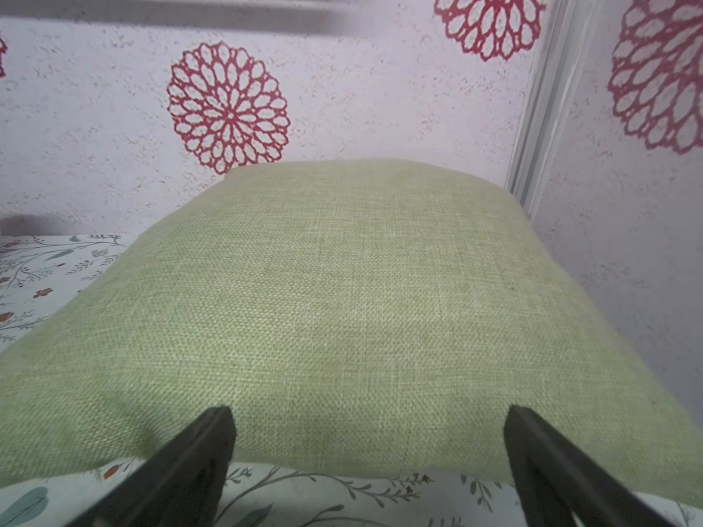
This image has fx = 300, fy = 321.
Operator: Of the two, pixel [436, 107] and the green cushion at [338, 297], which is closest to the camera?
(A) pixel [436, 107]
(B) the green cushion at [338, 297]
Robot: B
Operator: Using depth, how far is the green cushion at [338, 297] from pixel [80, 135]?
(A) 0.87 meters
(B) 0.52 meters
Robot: B
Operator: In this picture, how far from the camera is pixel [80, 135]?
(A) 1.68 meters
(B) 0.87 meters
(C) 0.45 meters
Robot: C
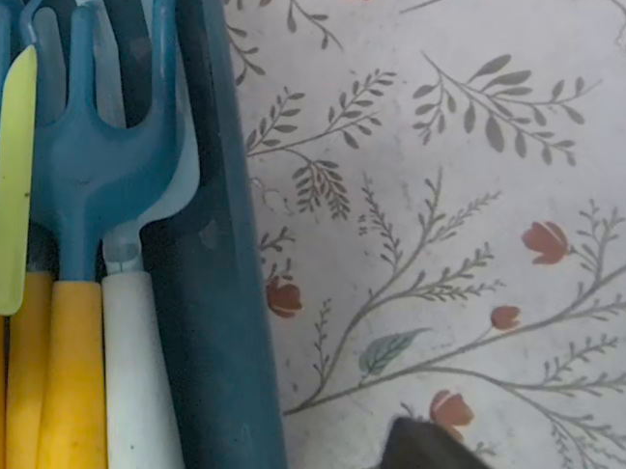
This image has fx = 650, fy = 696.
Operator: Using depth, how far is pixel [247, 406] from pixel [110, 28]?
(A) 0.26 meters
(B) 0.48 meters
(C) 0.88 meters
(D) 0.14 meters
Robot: D
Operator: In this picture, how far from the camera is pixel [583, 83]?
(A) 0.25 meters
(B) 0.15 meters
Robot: A
